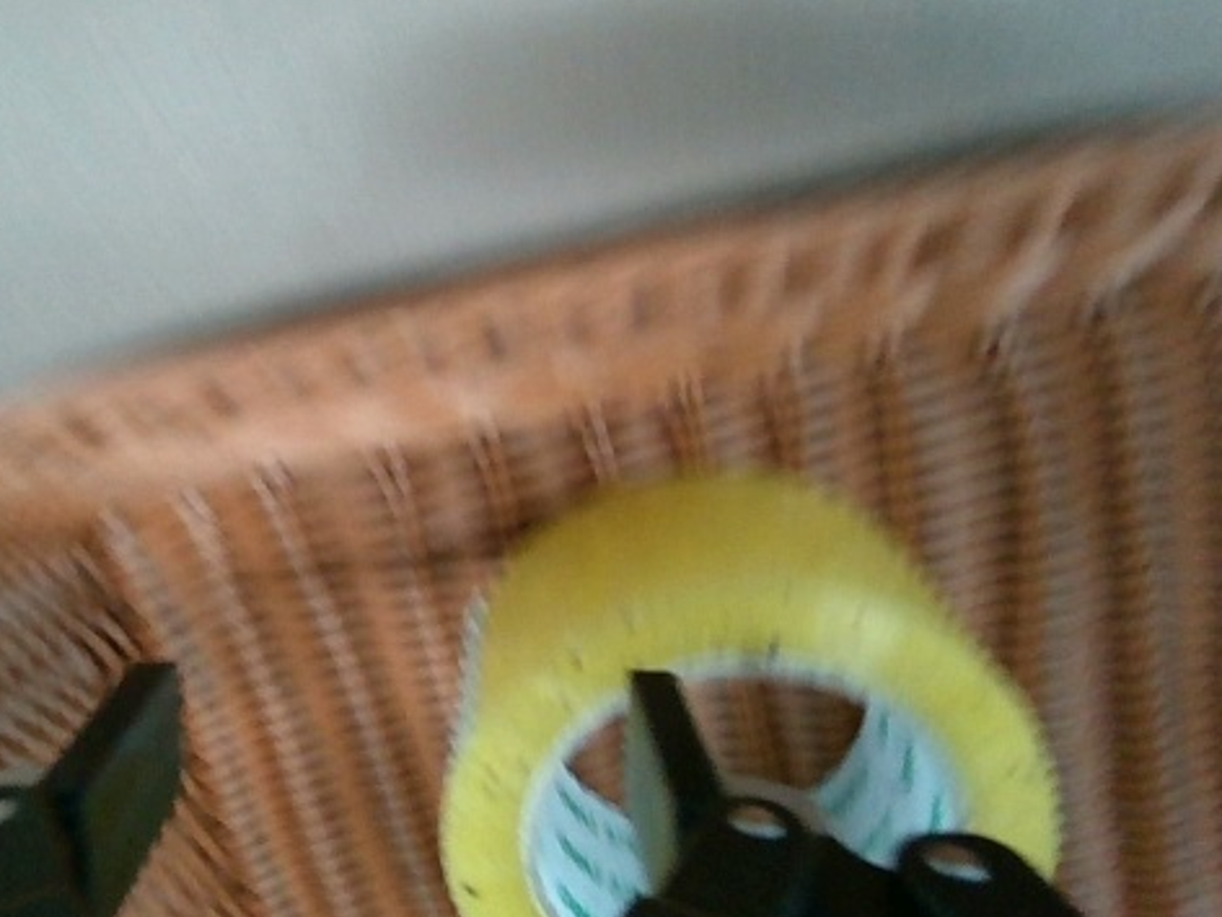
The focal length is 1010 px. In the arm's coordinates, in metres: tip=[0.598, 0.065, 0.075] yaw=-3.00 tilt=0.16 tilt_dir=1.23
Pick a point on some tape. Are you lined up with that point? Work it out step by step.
Tape: pixel (708, 576)
Spot straight below the gripper: (442, 571)
Offset right in the image ≈ 0.052 m
Offset up in the image ≈ 0.021 m
Image right, in the arm's axes = (cos(yaw), sin(yaw)) = (cos(-3.00), sin(-3.00)) = (-0.990, -0.141)
Image up, in the arm's axes = (-sin(yaw), cos(yaw)) = (0.141, -0.990)
Move = offset right · image right + offset up · image up = 0.052 · (-0.990, -0.141) + 0.021 · (0.141, -0.990) = (-0.049, -0.028) m
New position = tip + move = (0.598, 0.065) + (-0.049, -0.028) = (0.549, 0.037) m
Length of the move = √((-0.049)² + (-0.028)²) = 0.056 m
Lined up (within 0.02 m)? 0.056 ≥ 0.02, so no
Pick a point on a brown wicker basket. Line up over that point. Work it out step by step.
Brown wicker basket: pixel (1023, 353)
Spot straight below the gripper: (442, 571)
Offset right in the image ≈ 0.123 m
Offset up in the image ≈ 0.051 m
Image right, in the arm's axes = (cos(yaw), sin(yaw)) = (cos(-3.00), sin(-3.00)) = (-0.990, -0.141)
Image up, in the arm's axes = (-sin(yaw), cos(yaw)) = (0.141, -0.990)
Move = offset right · image right + offset up · image up = 0.123 · (-0.990, -0.141) + 0.051 · (0.141, -0.990) = (-0.115, -0.068) m
New position = tip + move = (0.598, 0.065) + (-0.115, -0.068) = (0.483, -0.003) m
Length of the move = √((-0.115)² + (-0.068)²) = 0.134 m
Lined up to begin with (within 0.02 m)? 0.134 ≥ 0.02, so no
